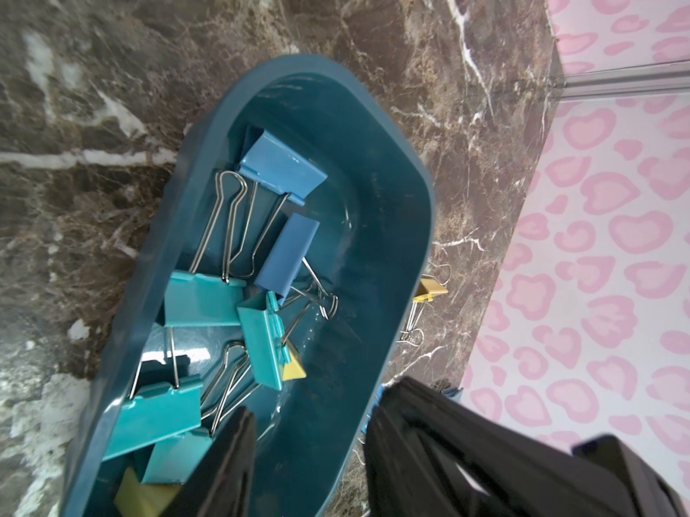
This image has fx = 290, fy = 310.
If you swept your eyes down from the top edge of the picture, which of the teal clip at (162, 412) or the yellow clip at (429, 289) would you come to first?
the yellow clip

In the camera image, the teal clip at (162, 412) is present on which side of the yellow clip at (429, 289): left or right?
left

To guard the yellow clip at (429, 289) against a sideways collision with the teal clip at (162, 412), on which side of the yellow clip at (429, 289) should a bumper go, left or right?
left

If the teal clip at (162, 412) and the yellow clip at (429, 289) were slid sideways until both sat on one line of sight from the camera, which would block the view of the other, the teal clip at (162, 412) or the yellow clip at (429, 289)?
the teal clip

